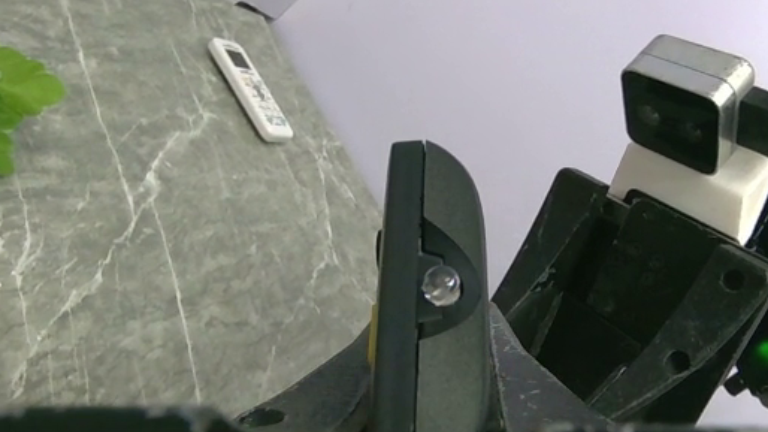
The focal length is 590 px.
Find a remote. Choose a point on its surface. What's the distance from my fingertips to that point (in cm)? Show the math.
Where the fingertips would meet: at (448, 312), depth: about 14.9 cm
Remote: at (250, 88), depth: about 65.3 cm
Ahead = object depth - fingertip depth = 65.3 - 14.9 = 50.4 cm
Right of the fingertips: about -24.2 cm
Down from the fingertips: about -19.0 cm
Straight-line distance = sqrt(ahead^2 + right^2 + down^2) = sqrt(50.4^2 + (-24.2)^2 + (-19.0)^2) = 59.0 cm
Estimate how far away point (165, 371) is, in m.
0.390
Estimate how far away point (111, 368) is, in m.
0.360
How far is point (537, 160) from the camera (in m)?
0.802
